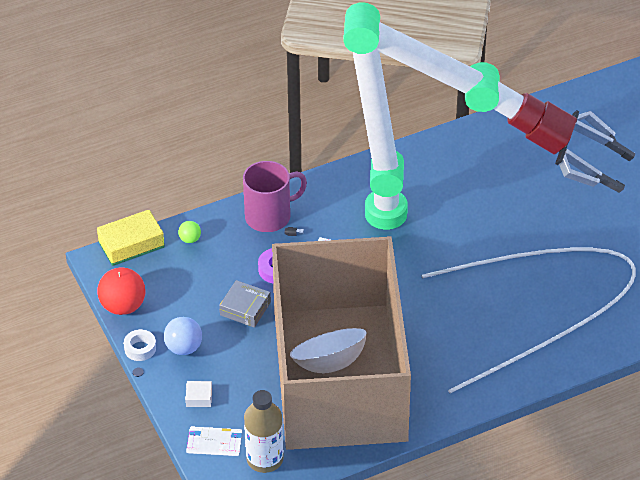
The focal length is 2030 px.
Question: i need the depth for the bowl at pixel (330, 350)
[feet] Number only.
Answer: 11

Question: Say the depth of the surface at (286, 297). [feet] Number only.
Answer: 11

Question: What depth would a depth sensor at the camera report for the ball at pixel (183, 335), in feet? Number only.
Answer: 11

Question: Please determine whether the bottle at pixel (263, 433) is closer to the camera than the surface at (402, 131). (Y/N)
Answer: Y

Question: From where this photo was taken, how far away is the box at pixel (245, 303), in feet? Number only.
Answer: 11

Question: From where this photo was taken, how far away is the surface at (249, 47), in feet? Number only.
Answer: 17

Question: Pick the farther one: the surface at (386, 437) or the surface at (267, 36).
Answer: surface at (267, 36)

Question: What is the depth value of the surface at (171, 423), in feet? Number only.
Answer: 11

